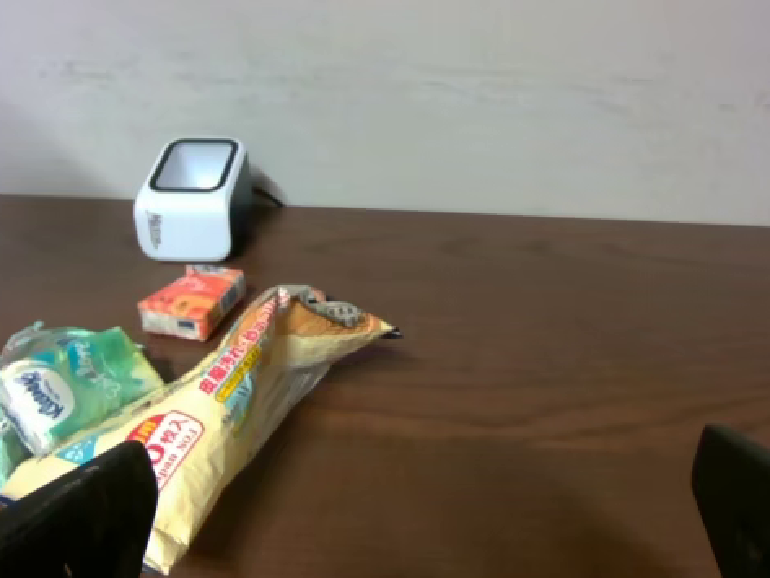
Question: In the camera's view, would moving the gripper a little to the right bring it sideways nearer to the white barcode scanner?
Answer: no

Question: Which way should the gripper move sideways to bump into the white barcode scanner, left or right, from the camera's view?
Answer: left

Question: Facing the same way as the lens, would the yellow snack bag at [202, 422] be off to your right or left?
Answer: left

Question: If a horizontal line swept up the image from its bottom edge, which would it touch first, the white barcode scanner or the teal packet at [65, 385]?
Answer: the teal packet

